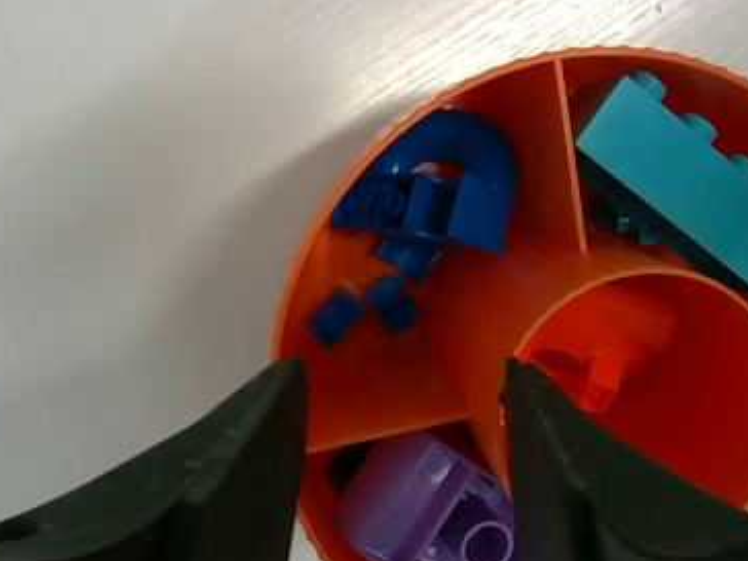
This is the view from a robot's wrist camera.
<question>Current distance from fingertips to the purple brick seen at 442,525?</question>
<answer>5.6 cm.</answer>
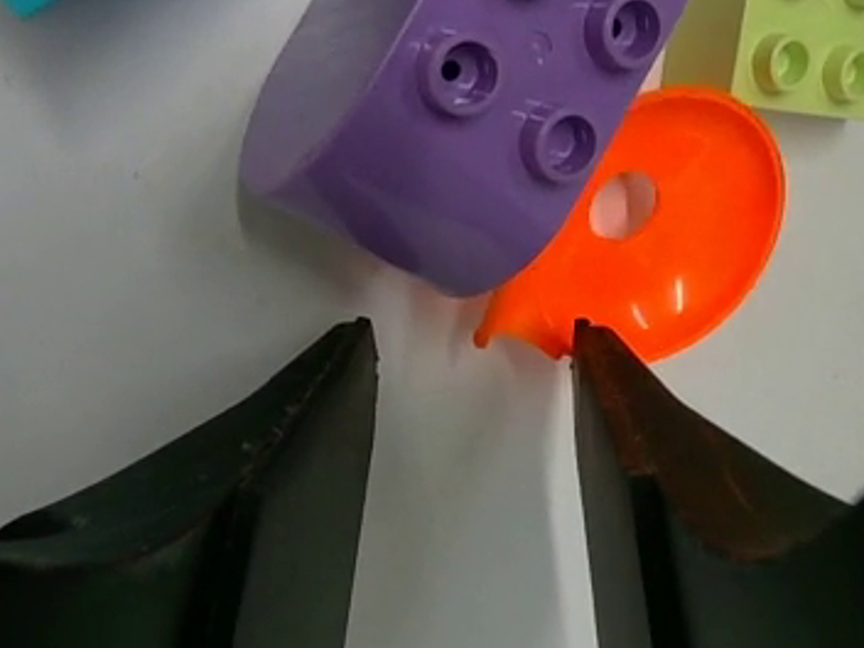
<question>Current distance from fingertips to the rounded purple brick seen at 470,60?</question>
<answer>5.5 cm.</answer>
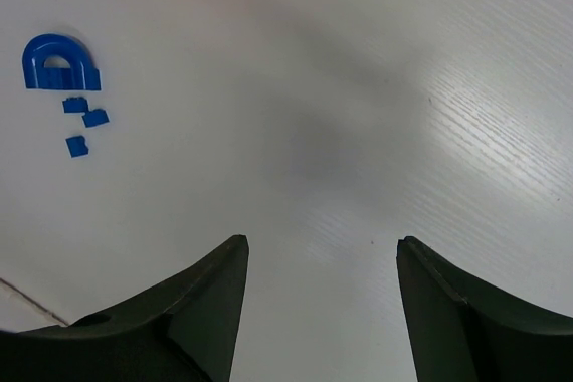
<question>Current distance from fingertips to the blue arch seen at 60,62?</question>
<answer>27.4 cm.</answer>
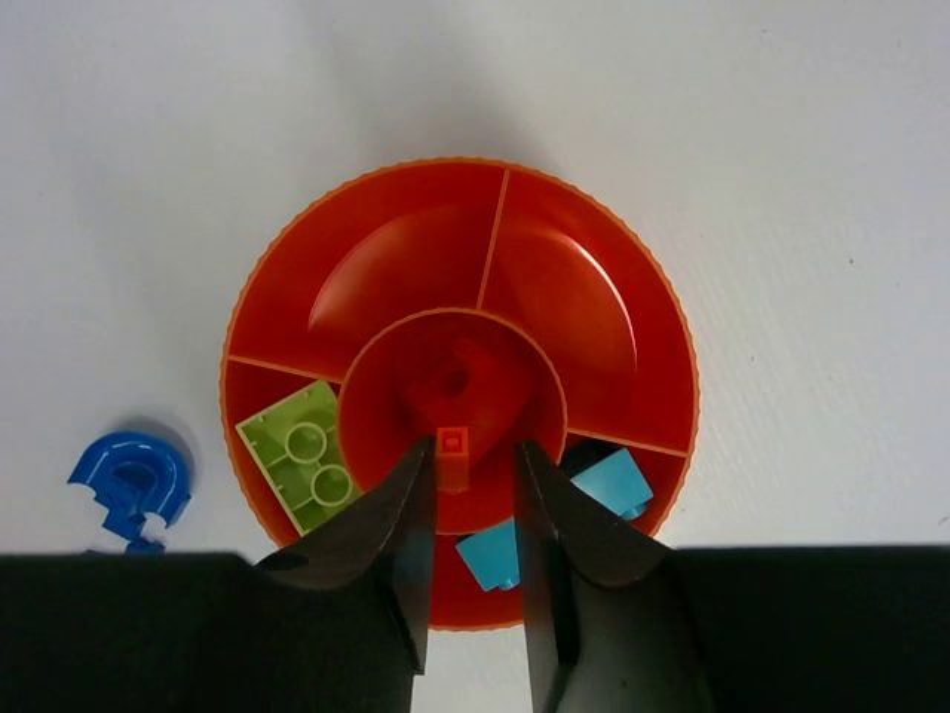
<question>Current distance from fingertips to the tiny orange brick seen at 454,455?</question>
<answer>0.9 cm.</answer>
